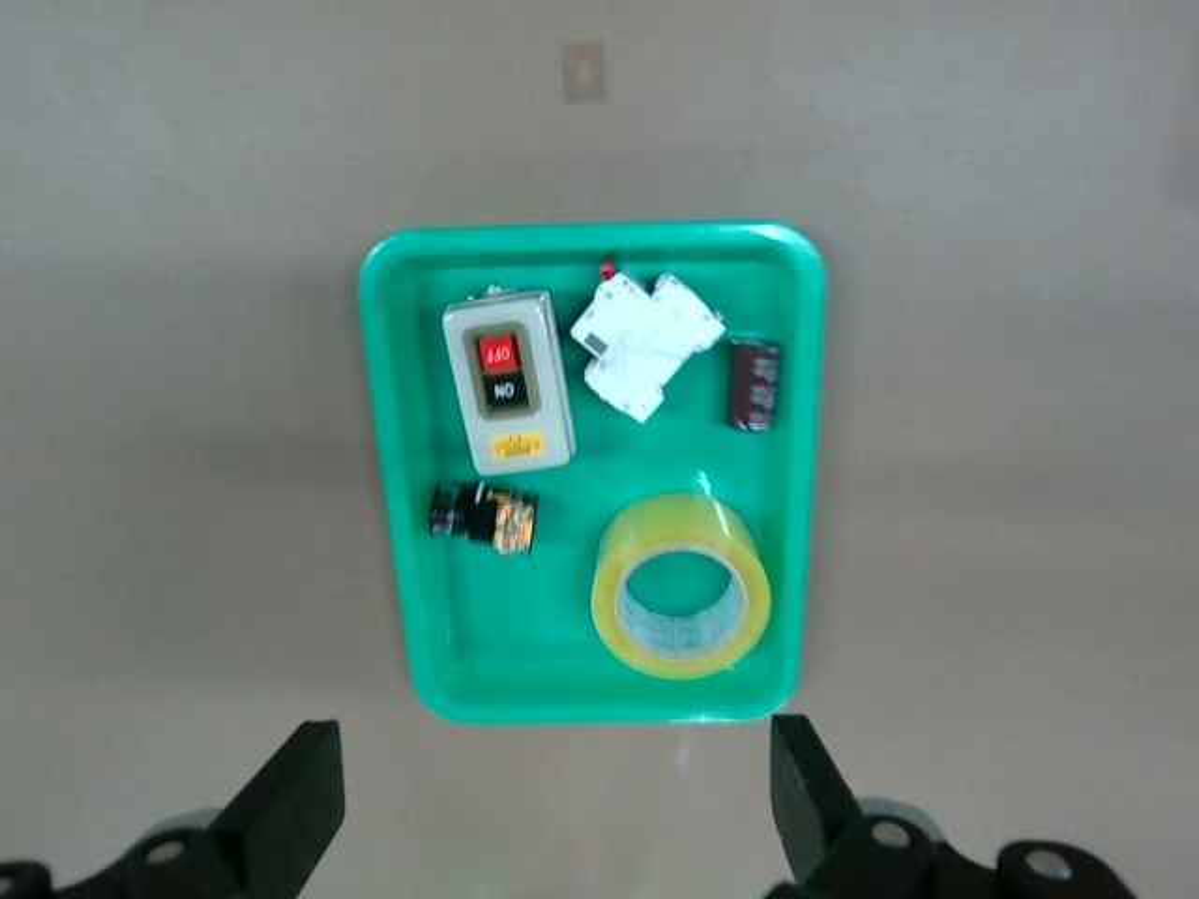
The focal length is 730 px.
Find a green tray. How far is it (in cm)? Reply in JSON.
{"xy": [506, 647], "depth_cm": 52.0}
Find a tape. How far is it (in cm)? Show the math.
Location: (680, 647)
Endpoints: (647, 501), (705, 675)
Apparent size = √((705 − 647)² + (675 − 501)²) = 183 px
Physical size ≈ 11.8 cm
Distance from the camera = focal length × physical size / apparent size = 730 × 11.8 / 183 = 47.1 cm
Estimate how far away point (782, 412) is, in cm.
43.8
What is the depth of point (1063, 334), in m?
0.433
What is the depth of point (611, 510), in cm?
48.2
